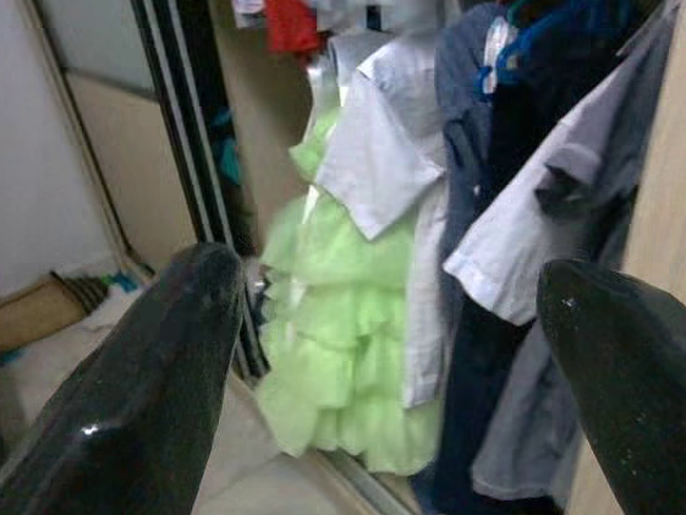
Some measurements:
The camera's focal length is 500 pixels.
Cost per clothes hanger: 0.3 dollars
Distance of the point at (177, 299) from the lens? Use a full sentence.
The depth of the point at (177, 299) is 76 mm.

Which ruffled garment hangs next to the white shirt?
A light green ruffled dress

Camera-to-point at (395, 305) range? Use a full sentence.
Relative to the camera, the point at (395, 305) sits at a depth of 638 mm.

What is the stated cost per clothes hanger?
0.3 dollars

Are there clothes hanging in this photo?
Yes, several clothes are hanging up.

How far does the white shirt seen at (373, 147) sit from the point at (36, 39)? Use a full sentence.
As the crow flies, the point at (36, 39) to the white shirt seen at (373, 147) is 1113 mm.

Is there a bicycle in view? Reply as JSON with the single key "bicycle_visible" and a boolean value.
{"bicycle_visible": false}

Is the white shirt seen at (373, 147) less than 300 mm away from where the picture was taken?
No.

